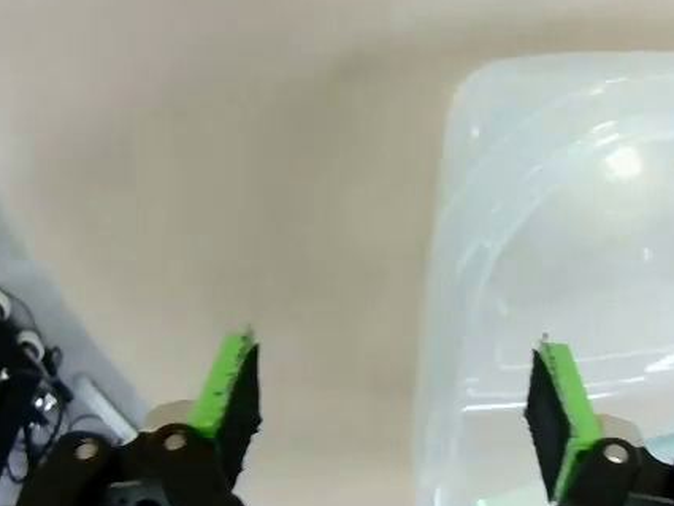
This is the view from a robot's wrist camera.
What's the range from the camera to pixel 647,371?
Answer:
25.8 centimetres
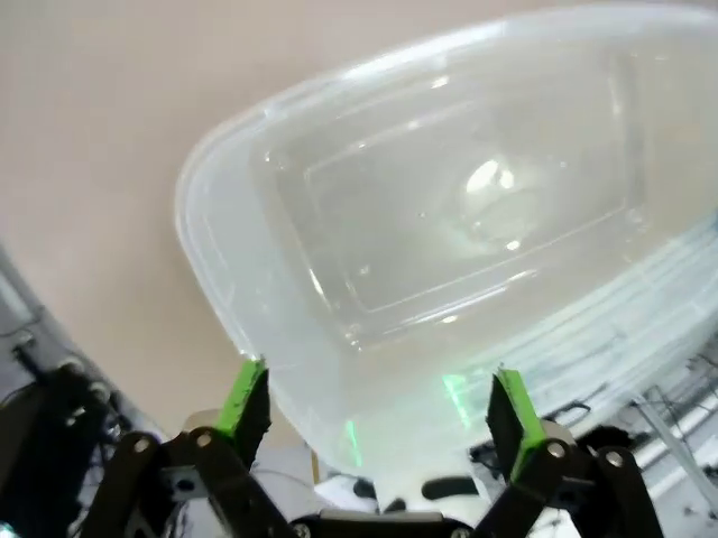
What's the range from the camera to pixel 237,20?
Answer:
19.6 centimetres
